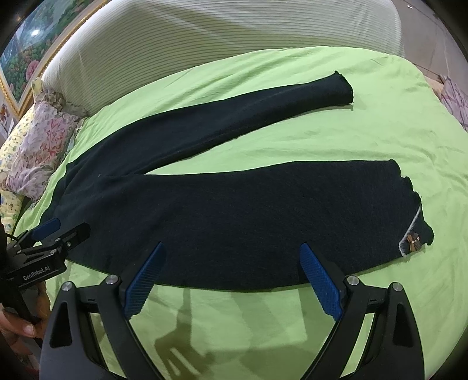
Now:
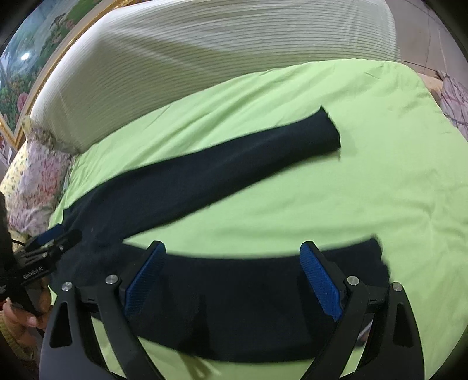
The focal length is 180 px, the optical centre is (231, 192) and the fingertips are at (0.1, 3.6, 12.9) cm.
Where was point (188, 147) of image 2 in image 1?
[212, 98]
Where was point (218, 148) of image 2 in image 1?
[243, 96]
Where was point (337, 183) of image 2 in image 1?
[352, 124]
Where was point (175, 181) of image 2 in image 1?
[200, 122]
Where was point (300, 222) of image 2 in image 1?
[327, 145]
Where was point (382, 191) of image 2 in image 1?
[390, 136]
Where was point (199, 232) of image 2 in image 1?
[226, 158]
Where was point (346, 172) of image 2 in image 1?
[359, 118]
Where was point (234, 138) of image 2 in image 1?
[258, 90]
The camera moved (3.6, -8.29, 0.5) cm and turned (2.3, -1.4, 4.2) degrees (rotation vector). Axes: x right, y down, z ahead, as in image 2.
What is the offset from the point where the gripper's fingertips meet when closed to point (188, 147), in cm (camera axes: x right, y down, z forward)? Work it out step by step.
Match in image 1: (212, 98)
Lens distortion: too large to triangulate
Estimated depth ≈ 31.1 cm
Right of the camera ≈ -7.7 cm
Down from the camera ≈ -8.1 cm
Offset = (right, down, depth) − fingertips = (-7.7, -8.1, 31.1) − (0.1, 3.6, 12.9) = (-7.8, -11.7, 18.2) cm
Between the fingers? no
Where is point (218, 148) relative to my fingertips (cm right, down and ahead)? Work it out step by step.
Match in image 1: (243, 96)
Lens distortion: too large to triangulate
Estimated depth ≈ 27.1 cm
Right of the camera ≈ -1.9 cm
Down from the camera ≈ -6.8 cm
Offset = (right, down, depth) − fingertips = (-1.9, -6.8, 27.1) − (0.1, 3.6, 12.9) = (-2.0, -10.4, 14.2) cm
Between the fingers? no
